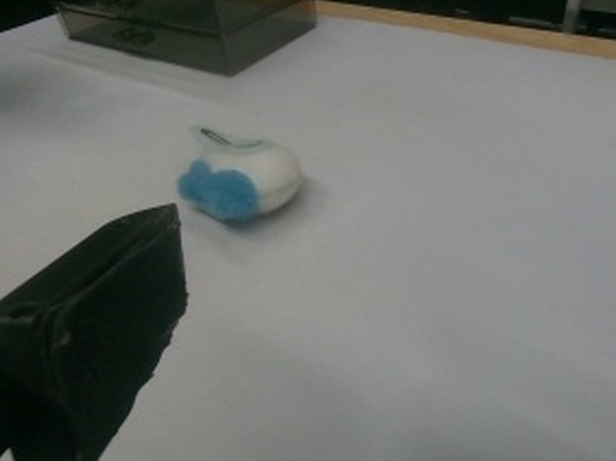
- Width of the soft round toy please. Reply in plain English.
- Width-wise, the soft round toy comes in at 5.7 centimeters.
